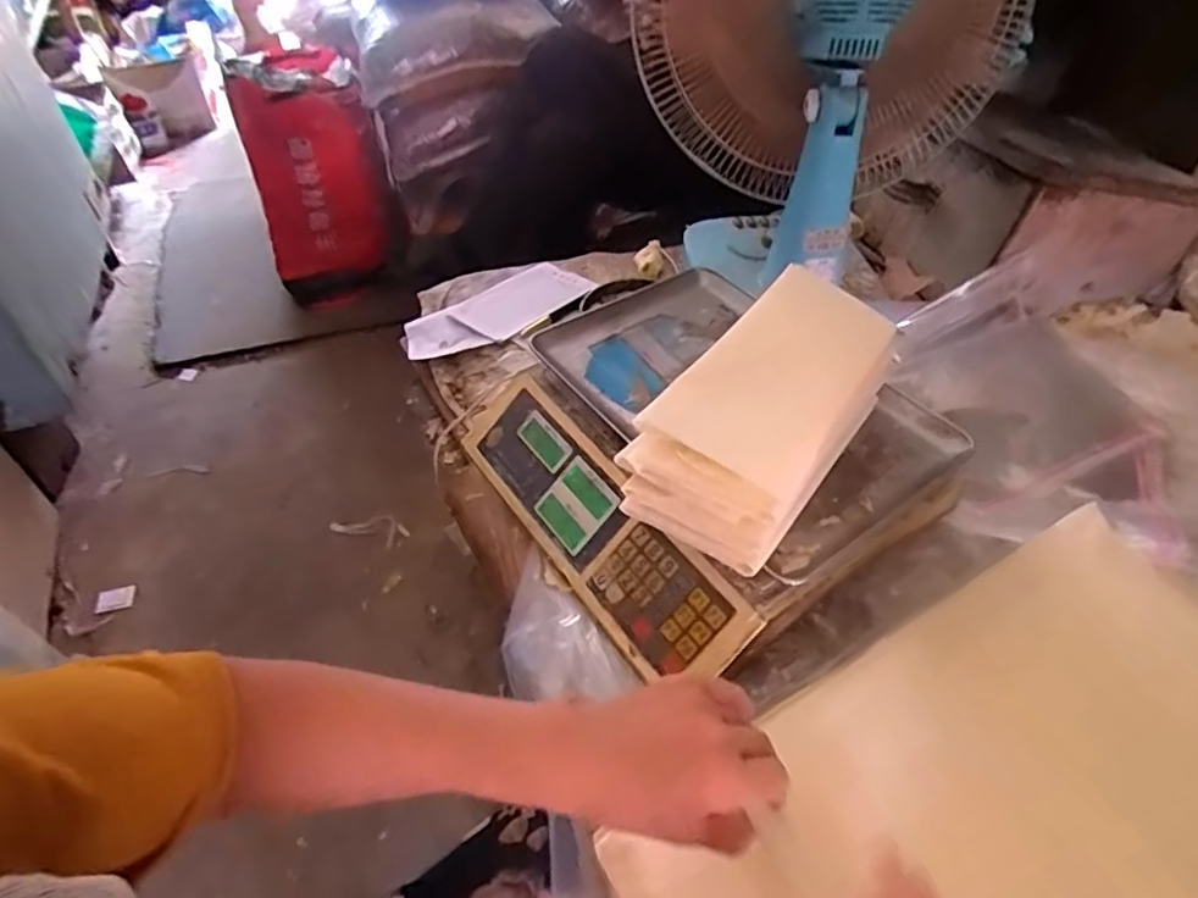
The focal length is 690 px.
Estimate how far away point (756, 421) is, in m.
0.48
